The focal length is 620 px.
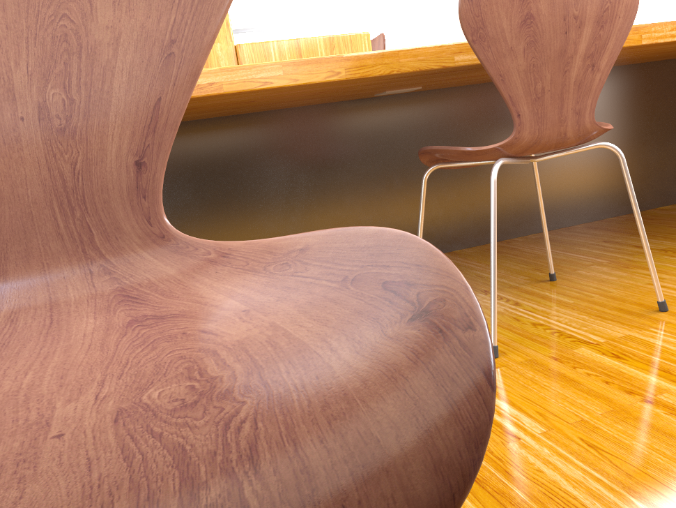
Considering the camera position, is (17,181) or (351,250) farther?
(17,181)

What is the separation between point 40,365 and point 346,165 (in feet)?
5.76

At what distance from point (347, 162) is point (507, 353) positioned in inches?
39.3

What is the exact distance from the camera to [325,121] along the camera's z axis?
77.4 inches

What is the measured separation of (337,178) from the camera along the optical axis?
2.01m

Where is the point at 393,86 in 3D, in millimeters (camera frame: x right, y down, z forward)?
(147, -442, 1638)

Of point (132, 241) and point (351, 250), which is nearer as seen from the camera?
point (351, 250)

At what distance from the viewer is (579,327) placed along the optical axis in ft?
4.17

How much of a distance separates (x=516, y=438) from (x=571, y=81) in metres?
0.69

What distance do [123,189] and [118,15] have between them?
0.11 m

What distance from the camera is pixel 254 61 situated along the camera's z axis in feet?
6.87

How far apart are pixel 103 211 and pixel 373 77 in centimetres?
96

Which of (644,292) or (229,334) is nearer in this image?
(229,334)

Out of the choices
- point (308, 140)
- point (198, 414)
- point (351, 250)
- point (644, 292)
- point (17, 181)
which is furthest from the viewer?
point (308, 140)

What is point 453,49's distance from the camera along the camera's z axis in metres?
1.29

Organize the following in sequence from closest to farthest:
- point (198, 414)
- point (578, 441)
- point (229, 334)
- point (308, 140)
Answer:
point (198, 414) → point (229, 334) → point (578, 441) → point (308, 140)

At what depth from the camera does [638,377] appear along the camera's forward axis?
101 cm

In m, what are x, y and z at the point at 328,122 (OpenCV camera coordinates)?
(-0.03, -0.42, 1.97)

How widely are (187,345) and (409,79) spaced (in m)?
1.27

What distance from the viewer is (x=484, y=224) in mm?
2199

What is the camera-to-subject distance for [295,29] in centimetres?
660

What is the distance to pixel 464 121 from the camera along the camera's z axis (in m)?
2.12

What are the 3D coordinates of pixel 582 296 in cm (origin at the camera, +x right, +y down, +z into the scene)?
(58, 10, 147)
